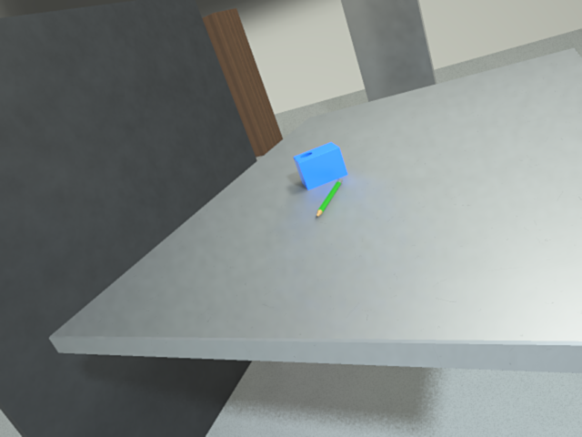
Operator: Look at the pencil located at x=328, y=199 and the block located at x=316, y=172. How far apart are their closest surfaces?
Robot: 26 millimeters
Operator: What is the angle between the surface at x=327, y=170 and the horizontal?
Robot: 90°
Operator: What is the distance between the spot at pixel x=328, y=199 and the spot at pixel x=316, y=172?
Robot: 100 millimeters
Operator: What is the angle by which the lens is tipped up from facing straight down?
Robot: 69°
